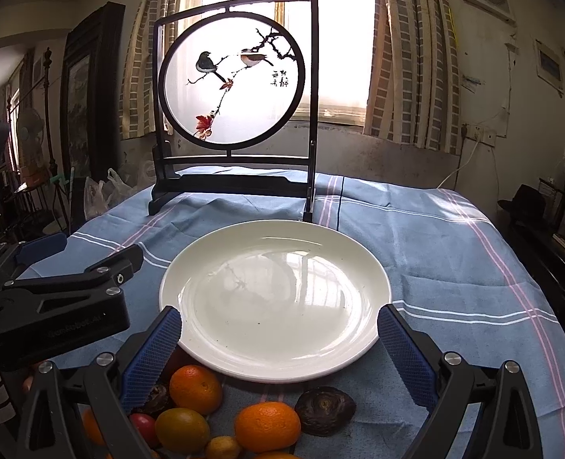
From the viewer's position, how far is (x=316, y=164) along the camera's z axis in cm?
114.6

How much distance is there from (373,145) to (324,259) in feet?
2.975

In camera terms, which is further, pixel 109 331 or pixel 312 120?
pixel 312 120

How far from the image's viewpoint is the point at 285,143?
1133 mm

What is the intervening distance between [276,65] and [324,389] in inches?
19.46

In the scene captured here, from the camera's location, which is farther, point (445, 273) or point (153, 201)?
point (153, 201)

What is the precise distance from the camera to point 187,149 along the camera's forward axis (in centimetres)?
126.5

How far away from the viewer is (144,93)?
3.158 ft

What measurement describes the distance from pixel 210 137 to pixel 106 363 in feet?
1.567

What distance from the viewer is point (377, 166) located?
1078mm

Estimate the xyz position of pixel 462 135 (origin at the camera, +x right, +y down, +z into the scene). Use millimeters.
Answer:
(849, -455, 865)

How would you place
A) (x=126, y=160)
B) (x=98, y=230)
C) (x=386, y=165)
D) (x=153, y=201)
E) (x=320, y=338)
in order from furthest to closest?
1. (x=126, y=160)
2. (x=386, y=165)
3. (x=153, y=201)
4. (x=98, y=230)
5. (x=320, y=338)

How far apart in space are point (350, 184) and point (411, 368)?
1.956 ft

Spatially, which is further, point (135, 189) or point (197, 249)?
point (135, 189)

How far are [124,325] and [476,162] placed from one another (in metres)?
1.348

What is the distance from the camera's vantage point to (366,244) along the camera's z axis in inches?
15.23

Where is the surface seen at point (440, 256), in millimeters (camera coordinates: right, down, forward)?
(265, 43, 349)

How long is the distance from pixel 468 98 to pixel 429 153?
1.221 ft

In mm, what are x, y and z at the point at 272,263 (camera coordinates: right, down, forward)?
(-14, 46, 329)

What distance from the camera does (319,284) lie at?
0.292 metres

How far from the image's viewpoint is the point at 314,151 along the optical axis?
437mm

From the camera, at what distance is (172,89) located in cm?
41.3

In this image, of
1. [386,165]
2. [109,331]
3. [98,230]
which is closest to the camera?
[109,331]
